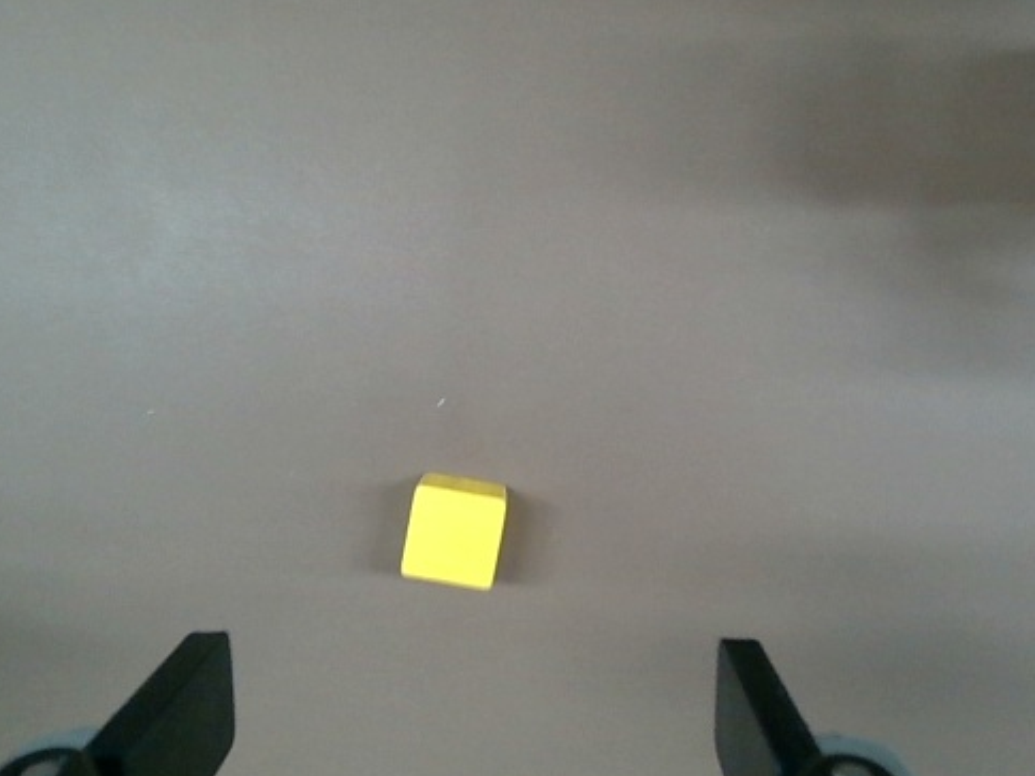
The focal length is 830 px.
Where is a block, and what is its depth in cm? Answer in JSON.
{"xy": [457, 516], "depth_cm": 44.0}
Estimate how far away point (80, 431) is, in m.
0.490
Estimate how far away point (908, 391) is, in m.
0.491
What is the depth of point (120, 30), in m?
0.487
